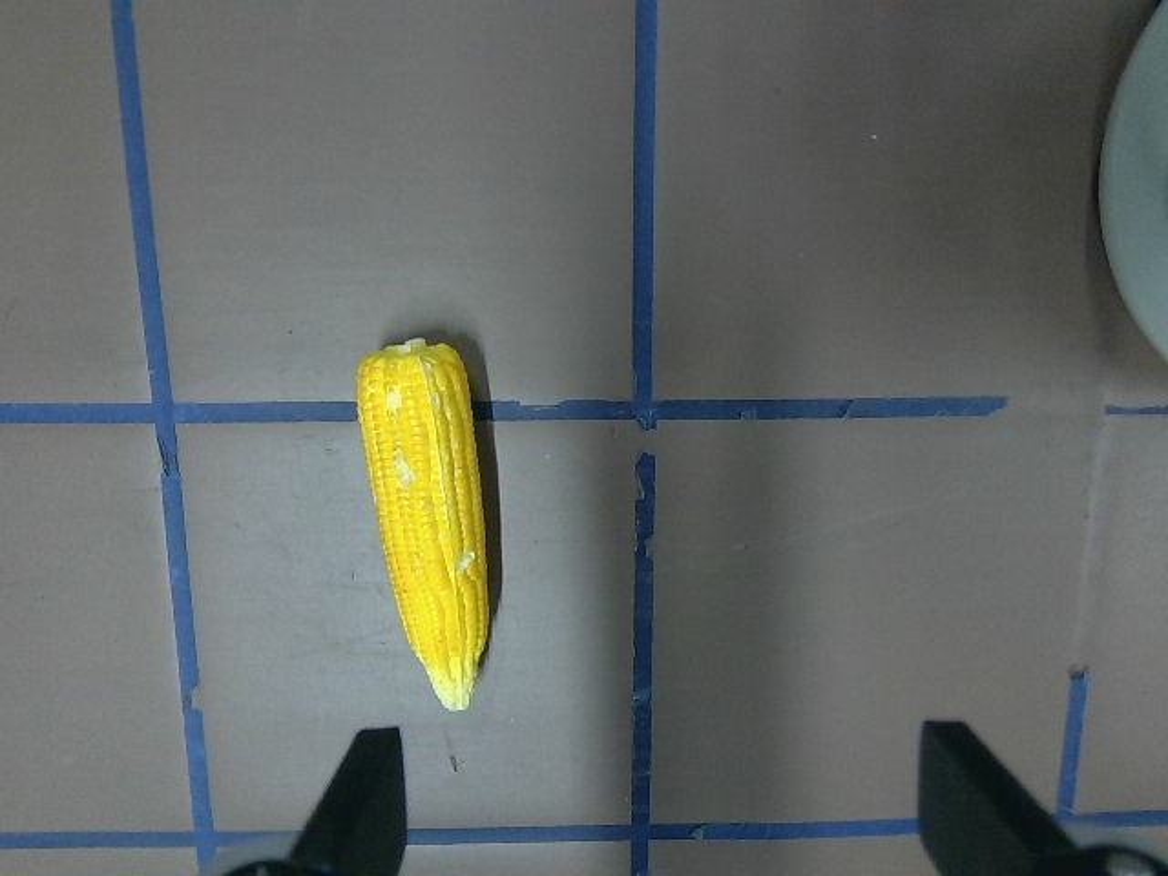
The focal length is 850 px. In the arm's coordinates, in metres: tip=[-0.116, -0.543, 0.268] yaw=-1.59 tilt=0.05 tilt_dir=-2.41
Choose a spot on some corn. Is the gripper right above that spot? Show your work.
Corn: at (415, 420)
Where the gripper would land: (598, 474)
Gap right in the image: about -0.083 m
Gap up in the image: about 0.035 m
Image right, in the arm's axes = (cos(yaw), sin(yaw)) = (cos(-1.59), sin(-1.59)) = (-0.019, -1.000)
Image up, in the arm's axes = (-sin(yaw), cos(yaw)) = (1.000, -0.019)
Move = gap right * image right + gap up * image up = -0.083 * (-0.019, -1.000) + 0.035 * (1.000, -0.019) = (0.037, 0.082) m
Goal = tip + move = (-0.116, -0.543) + (0.037, 0.082) = (-0.079, -0.461) m
Length of the move = sqrt(0.037^2 + 0.082^2) = 0.090 m
Lined up (within 0.02 m)? 0.090 >= 0.02, so no
